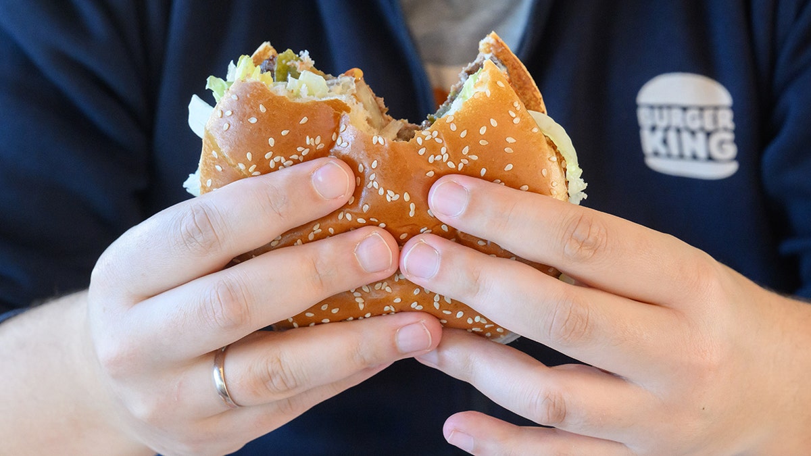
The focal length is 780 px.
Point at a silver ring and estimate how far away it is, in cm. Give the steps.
Pixel: (222, 379)
Edge pixels: (217, 350), (228, 407)
Size in the image = √((228 − 217)² + (407 − 350)²) = 58 px
Actual size ≈ 1.9 cm
Depth = focal length × actual size ÷ size in the image = 780 × 1.9 ÷ 58 = 25.6 cm
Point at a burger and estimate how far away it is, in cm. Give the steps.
Pixel: (385, 159)
Edge pixels: (190, 123), (583, 185)
Size in the image = √((583 − 190)² + (185 − 123)²) = 398 px
Actual size ≈ 12.7 cm
Depth = focal length × actual size ÷ size in the image = 780 × 12.7 ÷ 398 = 24.9 cm
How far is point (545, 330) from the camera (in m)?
0.243
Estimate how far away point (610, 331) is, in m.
0.243
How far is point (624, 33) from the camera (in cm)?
37.3
